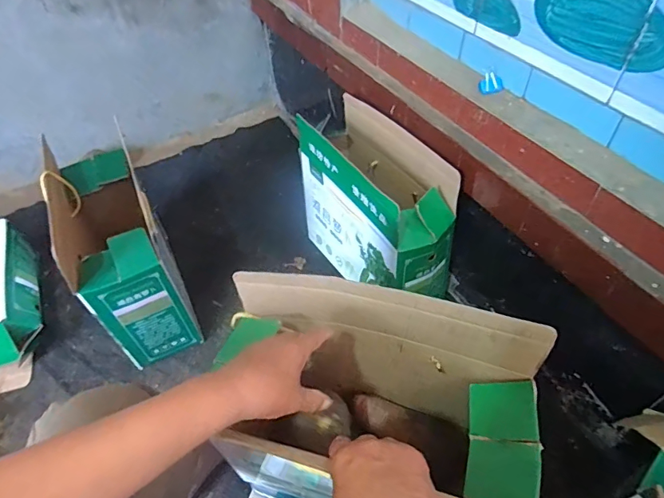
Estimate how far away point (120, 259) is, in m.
0.82
